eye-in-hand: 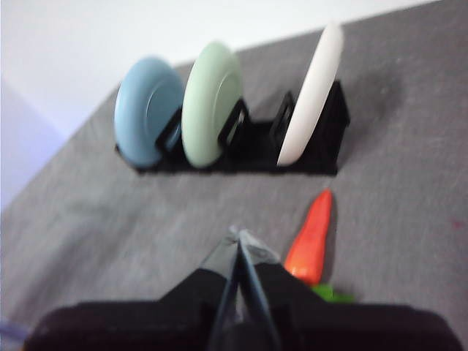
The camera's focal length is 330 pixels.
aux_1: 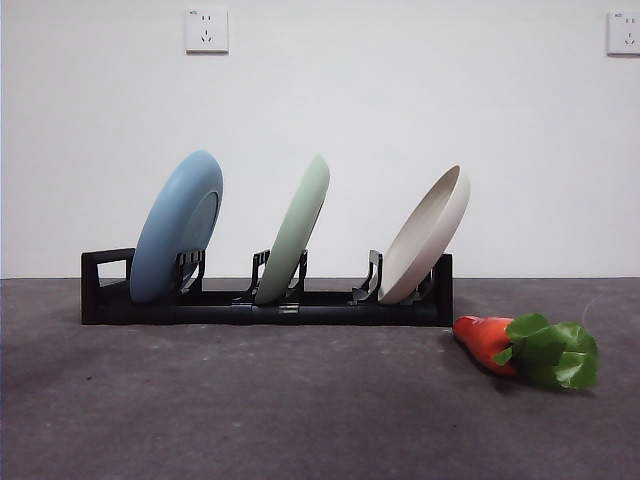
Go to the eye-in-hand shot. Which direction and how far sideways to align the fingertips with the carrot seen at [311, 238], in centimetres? 8.3 centimetres right
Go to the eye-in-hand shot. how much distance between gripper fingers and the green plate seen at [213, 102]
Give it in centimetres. 35.4 centimetres
